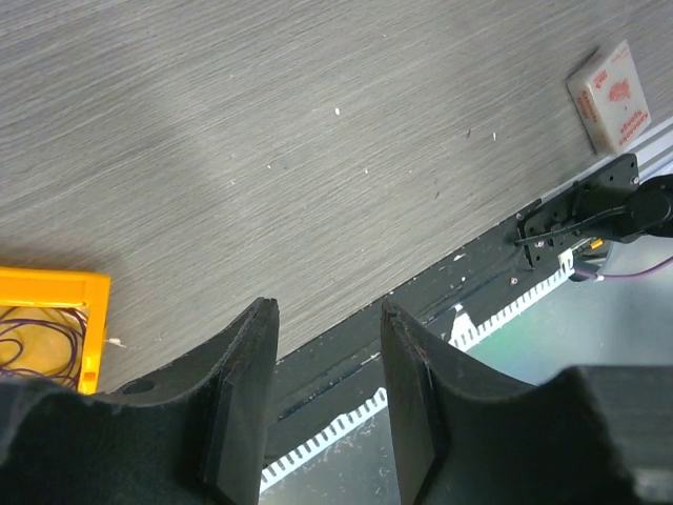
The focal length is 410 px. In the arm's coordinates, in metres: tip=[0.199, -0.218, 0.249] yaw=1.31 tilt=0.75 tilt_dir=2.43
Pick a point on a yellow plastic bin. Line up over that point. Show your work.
Yellow plastic bin: at (82, 291)
Spot straight below the gripper: (229, 222)
Offset right in the image ≈ -0.110 m
Offset up in the image ≈ -0.040 m
Image right, in the arm's axes = (cos(yaw), sin(yaw)) = (cos(1.31), sin(1.31)) = (0.258, 0.966)
Image up, in the arm's axes = (-sin(yaw), cos(yaw)) = (-0.966, 0.258)
Move = offset right · image right + offset up · image up = -0.110 · (0.258, 0.966) + (-0.040) · (-0.966, 0.258) = (0.010, -0.117) m
Target = tip + move = (0.199, -0.218) + (0.010, -0.117) = (0.209, -0.335) m
Distance to move = √(0.010² + (-0.117)²) = 0.117 m
Lined up to begin with (within 0.02 m)? 0.117 ≥ 0.02, so no
